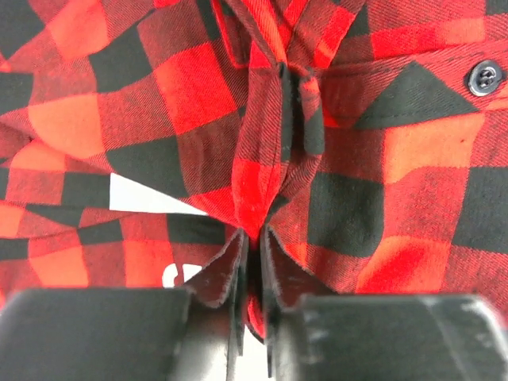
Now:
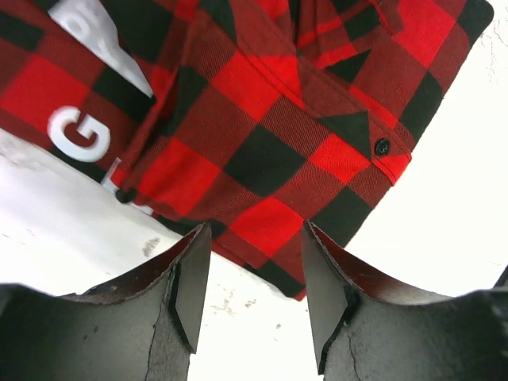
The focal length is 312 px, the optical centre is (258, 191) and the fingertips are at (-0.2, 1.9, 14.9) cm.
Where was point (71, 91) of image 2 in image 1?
[161, 253]
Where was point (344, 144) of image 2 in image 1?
[417, 127]
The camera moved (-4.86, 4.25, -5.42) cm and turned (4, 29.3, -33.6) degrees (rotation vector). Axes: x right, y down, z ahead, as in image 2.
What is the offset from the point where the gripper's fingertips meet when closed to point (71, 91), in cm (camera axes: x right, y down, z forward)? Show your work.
Same point in image 1: (161, 253)
Lens distortion: small
With the camera's turn undone = (161, 253) rotated by (-4, -29.3, 33.6) degrees = (-103, 154)
Parallax in x = -103 - 71 = -174 px
Pixels from centre = -103 - 258 = -361 px
Depth = (focal length * move right - pixels from centre * move ahead) / parallax = (312 * (-4.86) - (-361) * (-5.42)) / (-174) = (-1516.32 - 1956.62) / (-174) = -3472.94 / (-174) = 20.0 cm
Right of the camera = (x - centre x) * depth / focal length = (71 - 258) * 20.0 / 312 = -12.0 cm
Down from the camera = (y - centre y) * depth / focal length = (91 - 191) * 20.0 / 312 = -6.4 cm
From the fingertips = (right, down, depth) - fingertips = (-12.0, -6.4, 20.0) - (-0.2, 1.9, 14.9) = (-11.8, -8.3, 5.1) cm
Is that point where the fingertips would close? no
